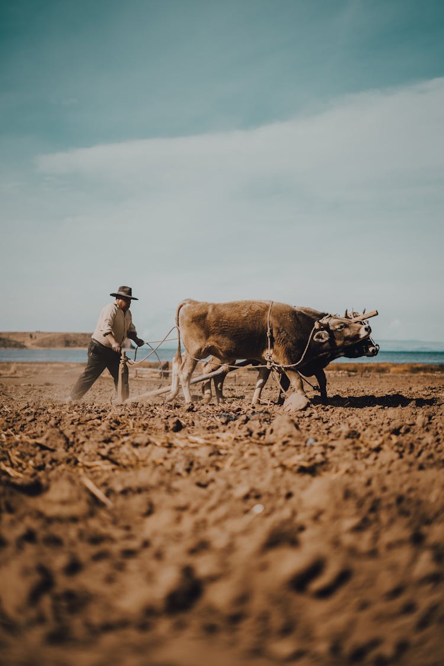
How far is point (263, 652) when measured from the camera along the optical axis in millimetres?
1636

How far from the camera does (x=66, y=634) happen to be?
1.66m

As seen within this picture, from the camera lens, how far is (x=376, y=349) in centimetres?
821

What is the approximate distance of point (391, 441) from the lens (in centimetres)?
412

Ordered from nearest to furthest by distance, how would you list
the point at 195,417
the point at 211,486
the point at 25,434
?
the point at 211,486 → the point at 25,434 → the point at 195,417

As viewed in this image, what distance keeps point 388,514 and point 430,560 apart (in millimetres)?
422

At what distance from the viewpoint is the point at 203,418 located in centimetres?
550

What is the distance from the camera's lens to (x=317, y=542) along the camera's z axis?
217 cm

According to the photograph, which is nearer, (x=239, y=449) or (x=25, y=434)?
(x=239, y=449)

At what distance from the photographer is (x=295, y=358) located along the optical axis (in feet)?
24.7

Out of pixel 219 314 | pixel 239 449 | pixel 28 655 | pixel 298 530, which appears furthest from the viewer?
pixel 219 314

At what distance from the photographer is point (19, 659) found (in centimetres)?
152

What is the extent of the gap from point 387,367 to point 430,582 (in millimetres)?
23509

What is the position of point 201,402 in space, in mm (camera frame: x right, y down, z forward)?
(-375, 1273, 7781)

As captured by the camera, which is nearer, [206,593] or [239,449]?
[206,593]

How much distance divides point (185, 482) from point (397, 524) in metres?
1.39

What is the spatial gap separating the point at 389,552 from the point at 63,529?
175 centimetres

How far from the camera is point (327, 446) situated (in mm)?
3850

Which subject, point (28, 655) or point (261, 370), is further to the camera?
point (261, 370)

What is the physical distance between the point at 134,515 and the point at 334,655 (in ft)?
4.43

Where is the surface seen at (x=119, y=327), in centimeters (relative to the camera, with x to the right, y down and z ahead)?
(-200, -10, 823)

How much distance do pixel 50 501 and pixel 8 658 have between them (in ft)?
3.90

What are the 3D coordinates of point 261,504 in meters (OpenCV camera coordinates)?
(0.24, 1.06, 2.61)
